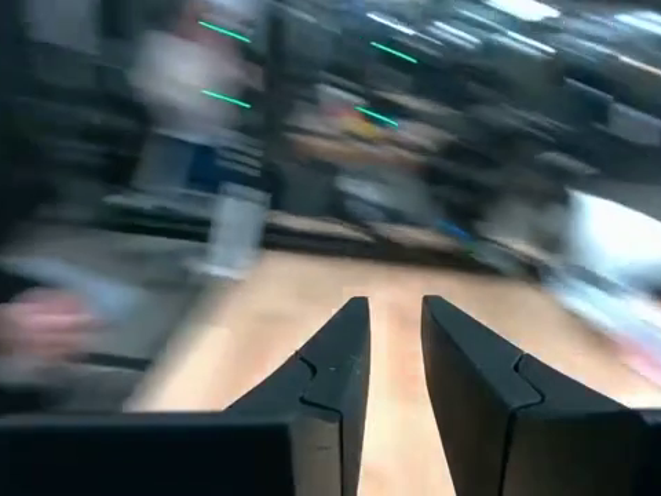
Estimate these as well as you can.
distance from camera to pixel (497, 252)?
Around 77.1 cm

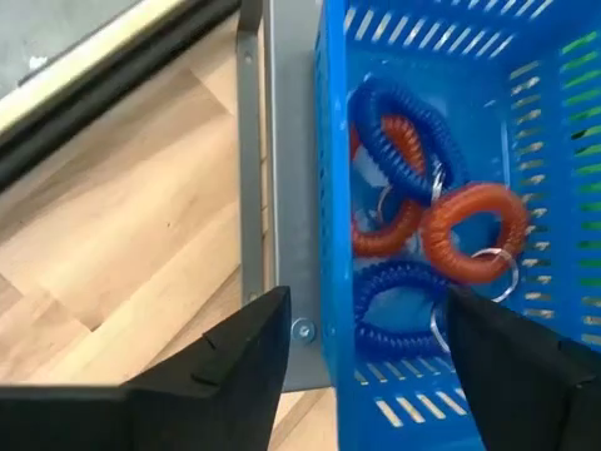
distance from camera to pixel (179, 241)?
Around 27.6 cm

